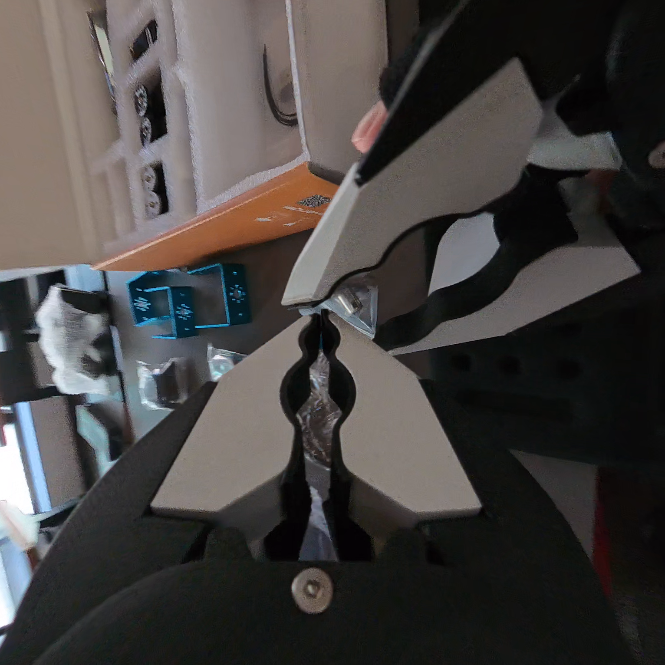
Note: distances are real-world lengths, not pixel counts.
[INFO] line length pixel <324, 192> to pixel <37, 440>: 3.54m
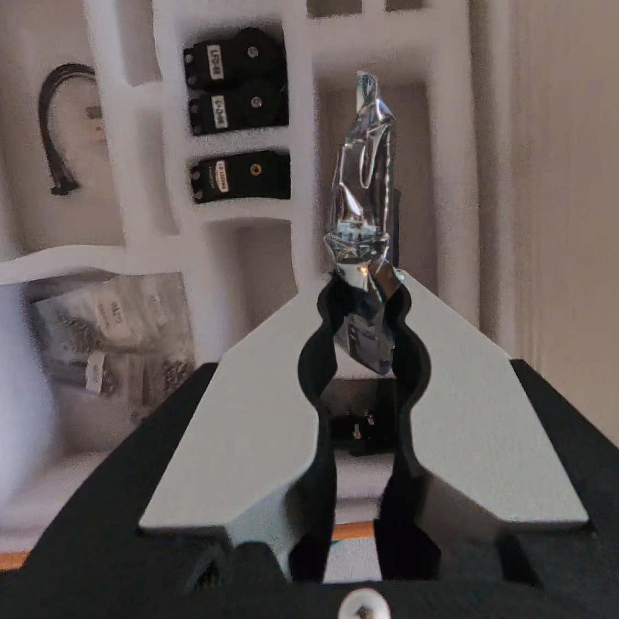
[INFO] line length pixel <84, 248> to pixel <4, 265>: 0.04m
